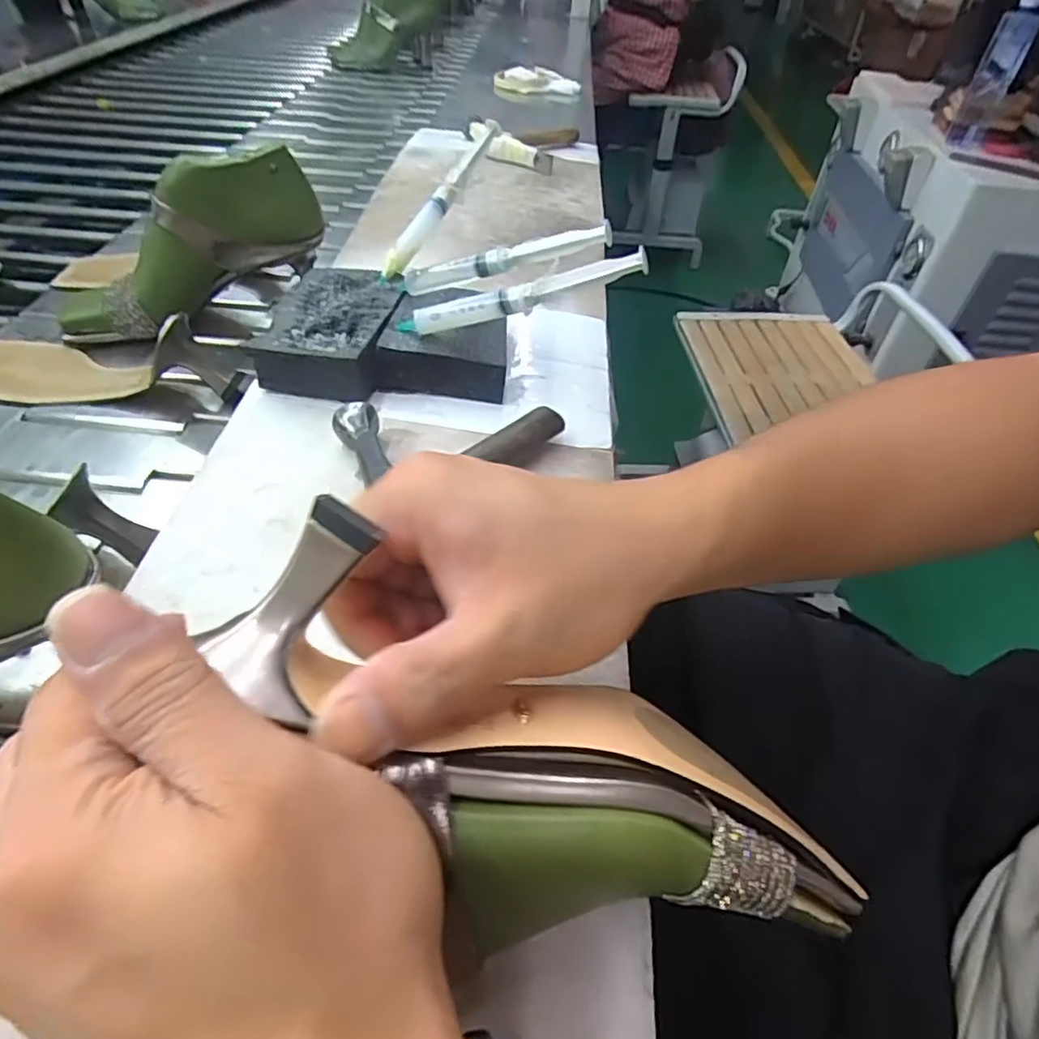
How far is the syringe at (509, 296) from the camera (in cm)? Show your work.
Edge pixels: (399, 330), (647, 261)
Real size ≈ 16.2 cm
Size in pixels = √((647 − 399)² + (330 − 261)²) = 257 px
Focal length ≈ 620 px
Distance from the camera = focal length × real size ÷ size in pixels = 620 × 16.2 ÷ 257 = 39.1 cm
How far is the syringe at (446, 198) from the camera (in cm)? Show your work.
Edge pixels: (497, 122), (383, 278)
Real size ≈ 15.3 cm
Size in pixels = √((497 − 383)² + (278 − 122)²) = 193 px
Distance from the camera = focal length × real size ÷ size in pixels = 620 × 15.3 ÷ 193 = 49.2 cm
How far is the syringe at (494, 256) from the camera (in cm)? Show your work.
Edge pixels: (403, 286), (611, 230)
Real size ≈ 14.8 cm
Size in pixels = √((611 − 403)² + (286 − 230)²) = 215 px
Distance from the camera = focal length × real size ÷ size in pixels = 620 × 14.8 ÷ 215 = 42.7 cm
